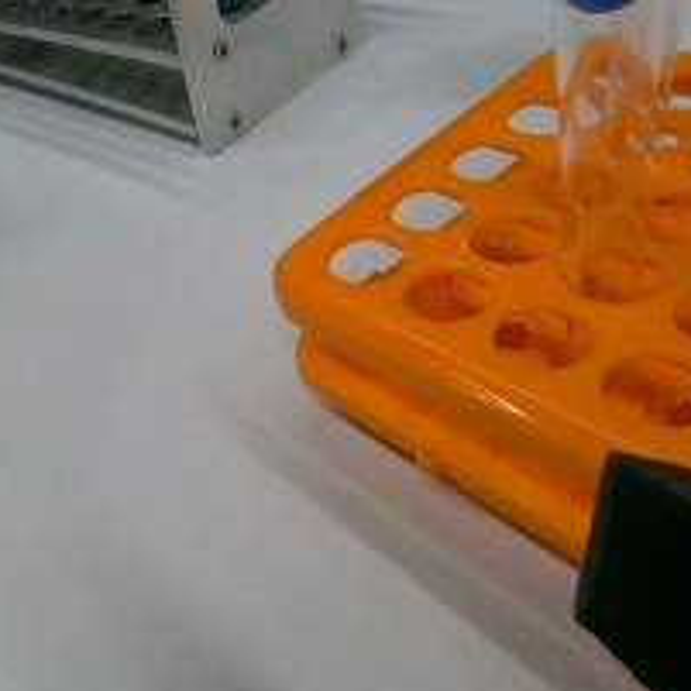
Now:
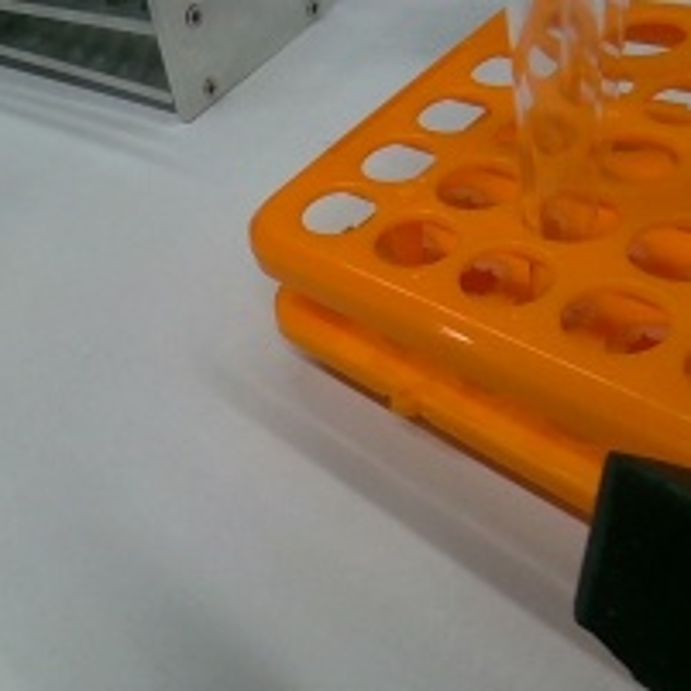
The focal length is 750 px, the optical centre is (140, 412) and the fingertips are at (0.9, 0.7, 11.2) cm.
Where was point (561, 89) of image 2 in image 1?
[606, 140]
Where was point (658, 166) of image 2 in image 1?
out of view
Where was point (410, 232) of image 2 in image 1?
[442, 284]
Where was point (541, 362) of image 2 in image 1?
[573, 427]
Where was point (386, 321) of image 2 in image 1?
[411, 374]
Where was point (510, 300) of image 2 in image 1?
[546, 362]
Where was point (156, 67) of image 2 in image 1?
[180, 99]
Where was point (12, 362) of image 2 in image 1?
[22, 396]
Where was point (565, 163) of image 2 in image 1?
[608, 218]
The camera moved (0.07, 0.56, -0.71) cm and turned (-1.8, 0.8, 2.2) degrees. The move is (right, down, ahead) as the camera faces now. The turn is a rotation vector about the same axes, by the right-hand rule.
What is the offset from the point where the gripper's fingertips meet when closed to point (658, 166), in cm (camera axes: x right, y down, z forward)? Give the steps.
Match in image 1: out of view, so can't triangulate
Depth ≈ 16.2 cm
Right of the camera = (x - centre x) × depth / focal length = (658 - 140) × 16.2 / 750 = 11.2 cm
Down from the camera = (y - centre y) × depth / focal length = (166 - 412) × 16.2 / 750 = -5.3 cm
From the fingertips = (right, down, depth) - fingertips = (11.2, -5.3, 16.2) - (0.9, 0.7, 11.2) = (10.3, -6.0, 5.0) cm
If I closed now, would that point be between the fingertips? no
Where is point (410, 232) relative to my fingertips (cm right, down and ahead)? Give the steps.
Match in image 1: (442, 284)
Lens distortion: small, but the point shifts too little to triangulate reliably
Depth ≈ 17.5 cm
Right of the camera = (x - centre x) × depth / focal length = (410 - 140) × 17.5 / 750 = 6.3 cm
Down from the camera = (y - centre y) × depth / focal length = (232 - 412) × 17.5 / 750 = -4.2 cm
From the fingertips = (right, down, depth) - fingertips = (6.3, -4.2, 17.5) - (0.9, 0.7, 11.2) = (5.4, -4.9, 6.3) cm
If I closed now, would that point be between the fingertips? no
